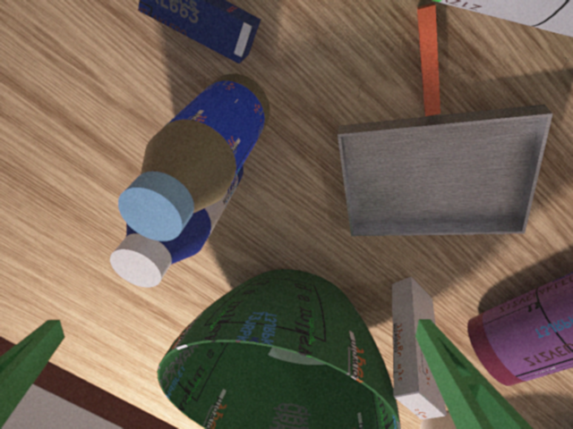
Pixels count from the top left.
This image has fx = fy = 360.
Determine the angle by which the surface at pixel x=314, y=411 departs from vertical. 20 degrees
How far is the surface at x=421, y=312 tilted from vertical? 0 degrees
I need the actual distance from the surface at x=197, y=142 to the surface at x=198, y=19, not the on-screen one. 8.2 centimeters
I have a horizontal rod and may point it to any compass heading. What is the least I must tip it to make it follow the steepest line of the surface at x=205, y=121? 89 degrees
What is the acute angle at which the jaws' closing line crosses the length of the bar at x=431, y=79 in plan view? 72 degrees
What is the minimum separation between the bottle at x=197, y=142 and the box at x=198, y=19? 1.4 centimeters
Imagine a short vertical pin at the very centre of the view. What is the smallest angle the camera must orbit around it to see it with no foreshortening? 50 degrees
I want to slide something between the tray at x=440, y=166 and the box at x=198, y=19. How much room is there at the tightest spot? 7.5 centimeters
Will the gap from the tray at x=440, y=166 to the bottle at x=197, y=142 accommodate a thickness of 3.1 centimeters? yep
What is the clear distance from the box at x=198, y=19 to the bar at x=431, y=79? 8.8 centimeters
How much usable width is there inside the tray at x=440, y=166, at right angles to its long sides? 8.5 centimeters
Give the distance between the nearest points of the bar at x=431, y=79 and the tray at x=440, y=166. 0.4 centimeters
